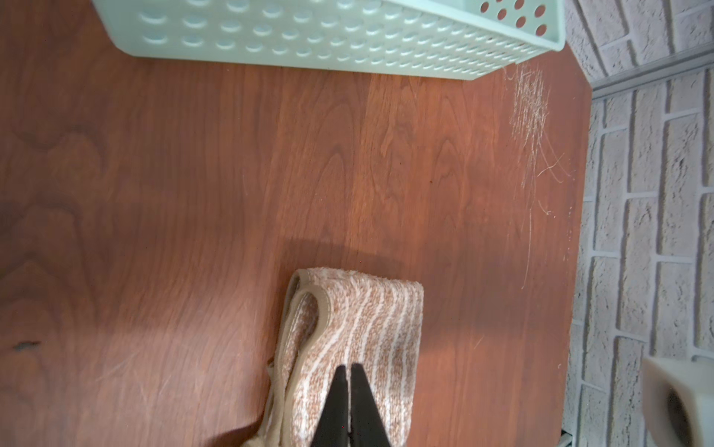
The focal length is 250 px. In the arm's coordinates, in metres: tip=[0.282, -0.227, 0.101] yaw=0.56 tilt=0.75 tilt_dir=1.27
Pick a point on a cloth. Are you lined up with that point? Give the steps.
Cloth: pixel (350, 314)
Where the gripper would land if lowered vertically: (289, 318)
Offset right in the picture ≈ 0.037 m
Offset up in the picture ≈ -0.002 m
Picture right, in the arm's axes = (cos(yaw), sin(yaw)) = (cos(0.56), sin(0.56)) = (0.847, 0.531)
Picture up, in the arm's axes = (-sin(yaw), cos(yaw)) = (-0.531, 0.847)
Move = offset right * picture right + offset up * picture up = 0.037 * (0.847, 0.531) + (-0.002) * (-0.531, 0.847) = (0.032, 0.018) m
New position = tip + move = (0.282, -0.227) + (0.032, 0.018) = (0.314, -0.209) m
Length of the move = sqrt(0.032^2 + 0.018^2) = 0.037 m
Lined up (within 0.02 m)? 0.037 >= 0.02, so no
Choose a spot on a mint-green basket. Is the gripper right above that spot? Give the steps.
Mint-green basket: pixel (454, 39)
Where the gripper would land if lowered vertically: (289, 318)
Offset right in the picture ≈ 0.097 m
Offset up in the picture ≈ 0.167 m
Picture right, in the arm's axes = (cos(yaw), sin(yaw)) = (cos(0.56), sin(0.56)) = (0.847, 0.531)
Picture up, in the arm's axes = (-sin(yaw), cos(yaw)) = (-0.531, 0.847)
Move = offset right * picture right + offset up * picture up = 0.097 * (0.847, 0.531) + 0.167 * (-0.531, 0.847) = (-0.007, 0.193) m
New position = tip + move = (0.282, -0.227) + (-0.007, 0.193) = (0.275, -0.034) m
Length of the move = sqrt((-0.007)^2 + 0.193^2) = 0.193 m
Lined up (within 0.02 m)? 0.193 >= 0.02, so no
